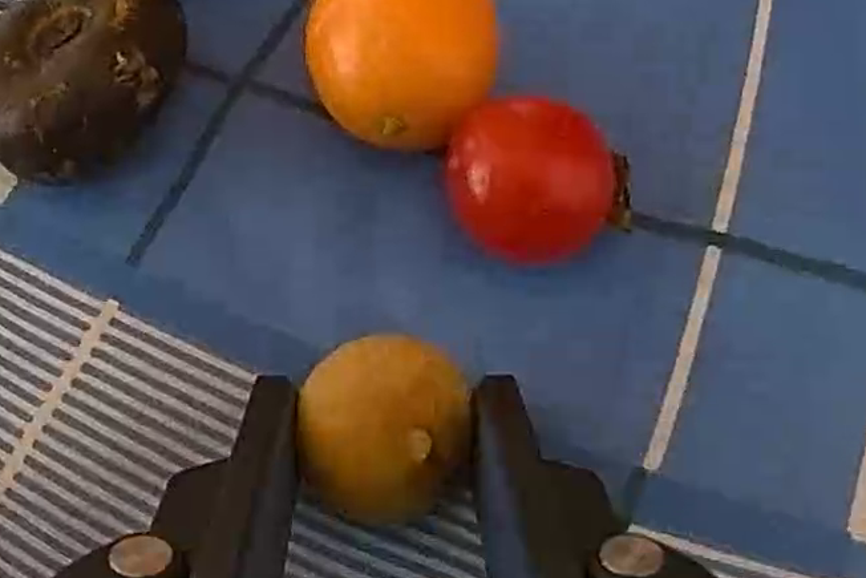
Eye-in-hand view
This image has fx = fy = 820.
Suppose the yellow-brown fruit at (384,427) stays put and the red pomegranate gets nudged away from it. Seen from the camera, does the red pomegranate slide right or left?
right
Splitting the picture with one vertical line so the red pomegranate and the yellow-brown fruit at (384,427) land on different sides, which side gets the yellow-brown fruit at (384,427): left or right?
left
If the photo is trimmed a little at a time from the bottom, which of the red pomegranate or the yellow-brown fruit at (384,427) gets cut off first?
the yellow-brown fruit
